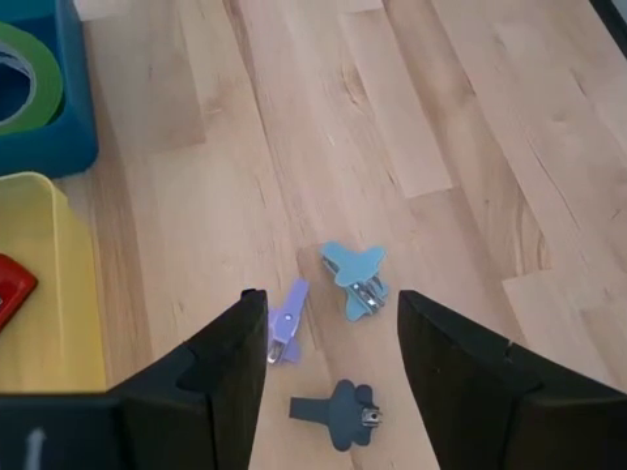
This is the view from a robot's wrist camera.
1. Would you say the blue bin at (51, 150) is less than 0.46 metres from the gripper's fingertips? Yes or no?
yes
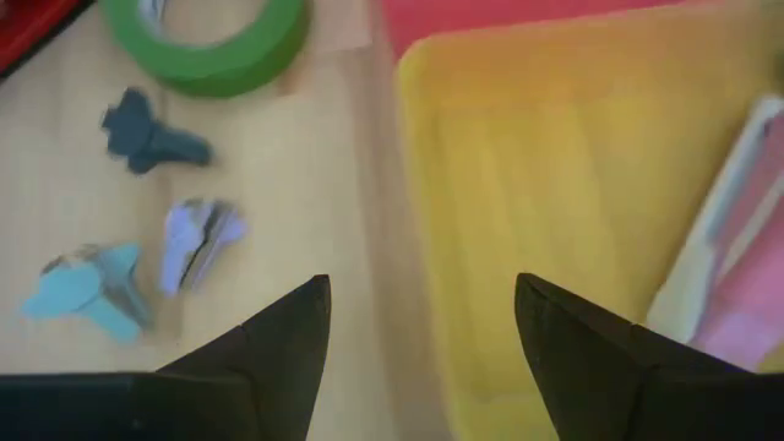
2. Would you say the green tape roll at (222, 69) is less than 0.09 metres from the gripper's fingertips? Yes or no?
no
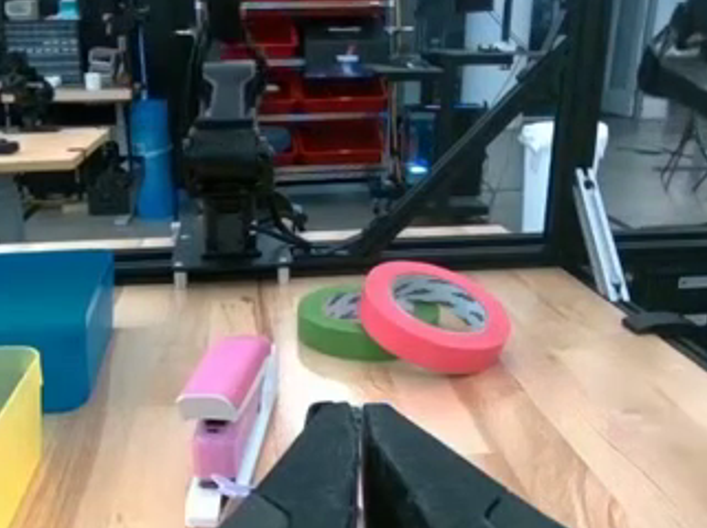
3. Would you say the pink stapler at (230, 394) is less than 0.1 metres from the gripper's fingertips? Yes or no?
no
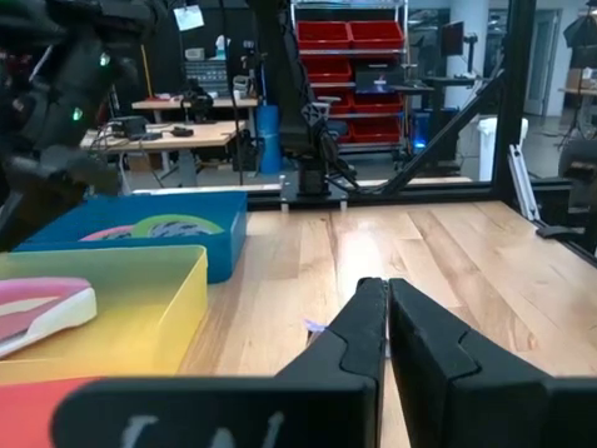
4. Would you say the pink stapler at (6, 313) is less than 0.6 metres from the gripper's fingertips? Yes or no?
yes
